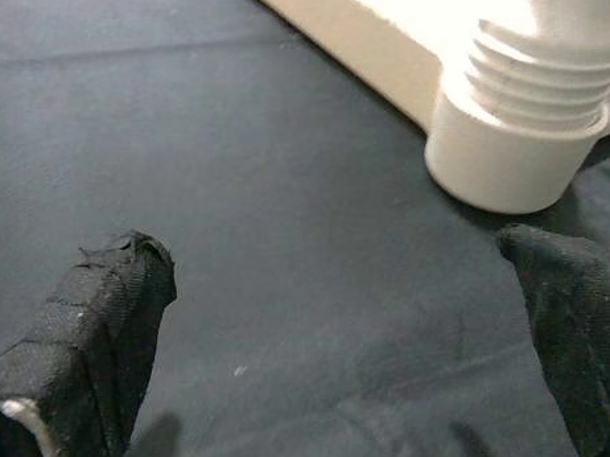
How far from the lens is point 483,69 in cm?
17.3

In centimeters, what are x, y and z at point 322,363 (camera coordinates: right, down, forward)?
(0.5, 3.9, 15.5)

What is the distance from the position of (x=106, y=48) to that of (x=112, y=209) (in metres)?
0.132

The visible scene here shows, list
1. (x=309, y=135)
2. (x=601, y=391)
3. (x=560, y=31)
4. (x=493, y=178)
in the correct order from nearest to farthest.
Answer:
(x=601, y=391) → (x=560, y=31) → (x=493, y=178) → (x=309, y=135)

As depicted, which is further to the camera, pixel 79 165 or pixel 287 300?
pixel 79 165

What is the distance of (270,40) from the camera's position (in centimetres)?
30.2

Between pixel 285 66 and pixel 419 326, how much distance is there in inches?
6.69

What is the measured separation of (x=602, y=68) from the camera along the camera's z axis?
16.1 cm

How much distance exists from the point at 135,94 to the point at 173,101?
20 millimetres

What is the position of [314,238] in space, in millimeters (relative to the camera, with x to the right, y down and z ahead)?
(3, 3, 191)

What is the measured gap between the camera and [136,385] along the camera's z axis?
8.4cm

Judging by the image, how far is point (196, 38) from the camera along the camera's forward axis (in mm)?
298

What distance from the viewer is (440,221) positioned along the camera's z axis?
0.201 metres

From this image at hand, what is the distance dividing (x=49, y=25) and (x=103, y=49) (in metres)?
0.046

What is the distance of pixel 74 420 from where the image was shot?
6.6cm

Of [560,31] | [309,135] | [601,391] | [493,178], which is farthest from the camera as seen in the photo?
[309,135]

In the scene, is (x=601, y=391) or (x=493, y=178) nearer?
(x=601, y=391)

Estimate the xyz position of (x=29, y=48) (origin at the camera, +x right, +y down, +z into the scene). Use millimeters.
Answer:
(-147, -96, 279)

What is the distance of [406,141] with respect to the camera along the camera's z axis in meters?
0.238

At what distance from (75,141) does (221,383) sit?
0.131 meters

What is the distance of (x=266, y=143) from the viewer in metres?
0.231

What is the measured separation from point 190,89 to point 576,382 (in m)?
0.222

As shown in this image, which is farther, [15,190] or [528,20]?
[15,190]
